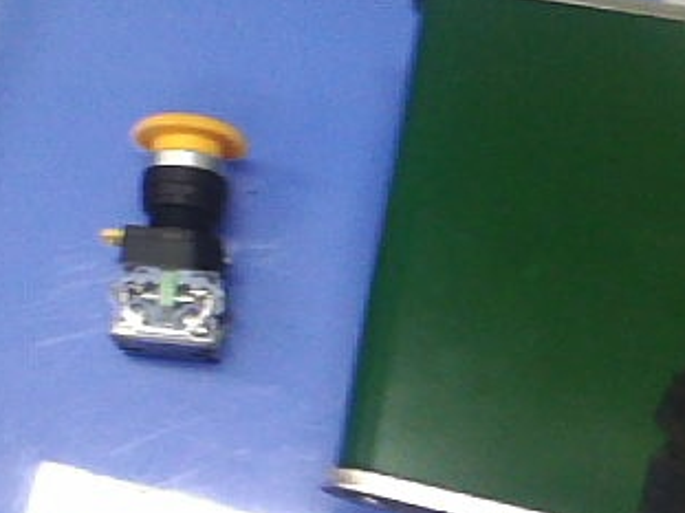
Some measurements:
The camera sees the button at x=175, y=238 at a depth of thirty-four centimetres.
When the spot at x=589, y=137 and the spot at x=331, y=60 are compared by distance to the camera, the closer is the spot at x=589, y=137.
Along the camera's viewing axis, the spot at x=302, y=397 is thirty-five centimetres out.
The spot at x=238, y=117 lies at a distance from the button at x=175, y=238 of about seven centimetres.
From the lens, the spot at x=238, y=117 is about thirty-nine centimetres away.
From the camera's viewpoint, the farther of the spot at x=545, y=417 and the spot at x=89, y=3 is the spot at x=89, y=3.
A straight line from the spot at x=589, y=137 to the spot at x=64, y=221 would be eighteen centimetres long.
